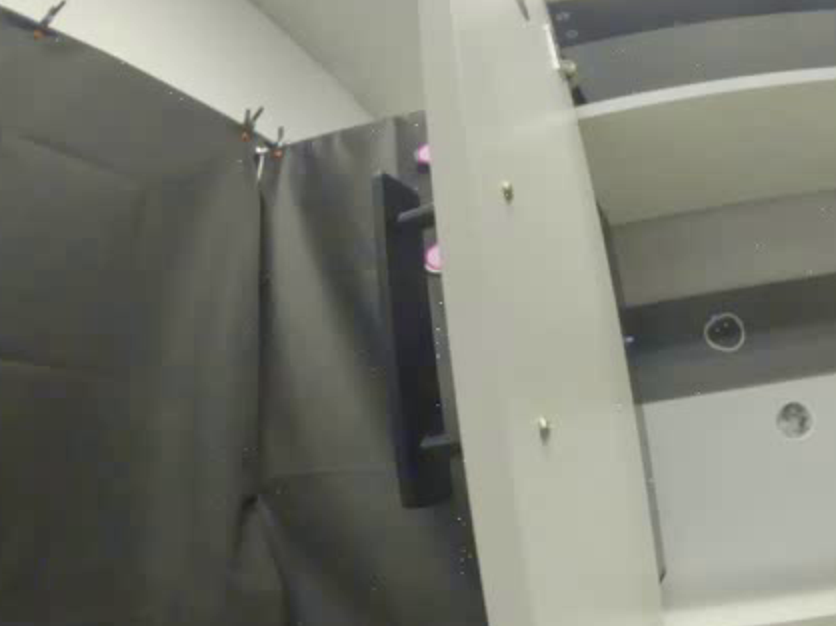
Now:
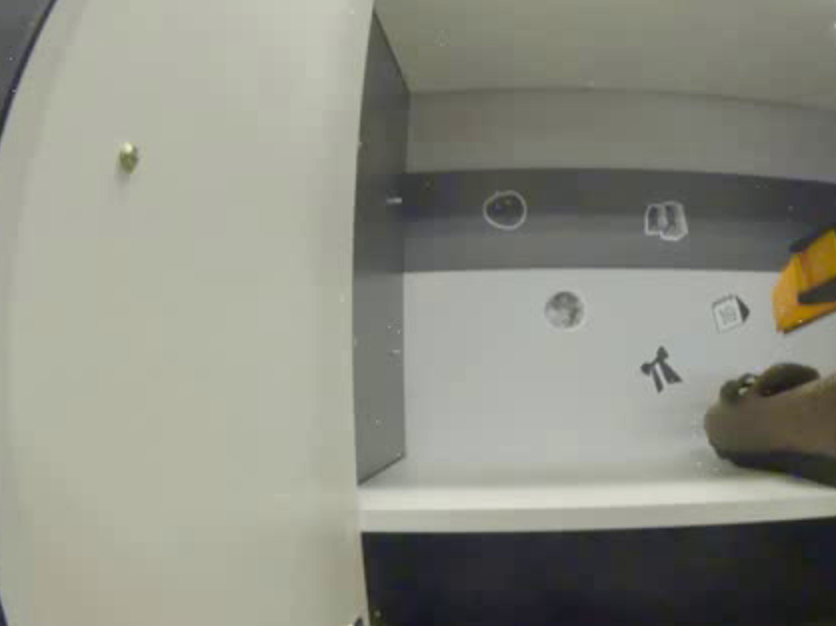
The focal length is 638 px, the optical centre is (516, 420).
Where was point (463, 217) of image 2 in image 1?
[686, 344]
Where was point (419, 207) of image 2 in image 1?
[645, 340]
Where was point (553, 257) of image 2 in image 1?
[775, 370]
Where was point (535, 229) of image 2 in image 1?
[754, 346]
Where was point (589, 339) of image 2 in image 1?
[818, 443]
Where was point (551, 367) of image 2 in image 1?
[789, 474]
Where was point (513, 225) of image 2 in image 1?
[734, 345]
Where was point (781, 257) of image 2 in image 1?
out of view
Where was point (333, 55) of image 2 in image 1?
[585, 241]
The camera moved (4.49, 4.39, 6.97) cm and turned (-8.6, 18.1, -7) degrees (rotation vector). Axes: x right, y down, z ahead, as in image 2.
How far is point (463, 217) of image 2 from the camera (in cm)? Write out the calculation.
In image 1: (686, 344)
Lens distortion: too large to triangulate
Depth: about 64.6 cm
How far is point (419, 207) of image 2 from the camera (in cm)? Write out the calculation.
In image 1: (645, 340)
Lens distortion: too large to triangulate
Depth: about 64.5 cm
